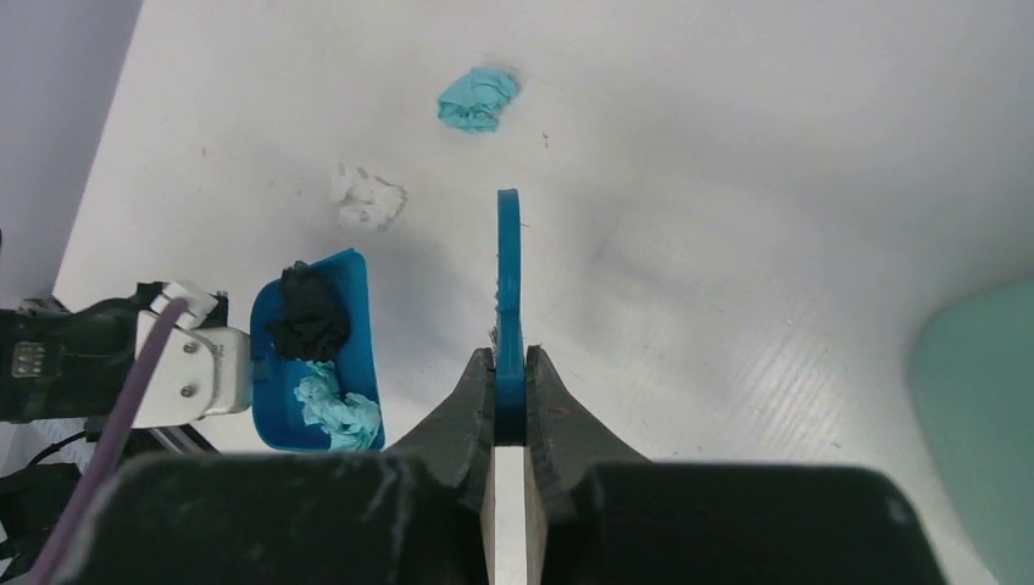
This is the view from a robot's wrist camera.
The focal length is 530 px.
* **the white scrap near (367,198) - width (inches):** 2.0
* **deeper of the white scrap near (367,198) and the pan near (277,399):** white scrap
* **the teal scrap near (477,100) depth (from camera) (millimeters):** 384
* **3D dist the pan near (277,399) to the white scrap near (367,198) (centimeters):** 18.1
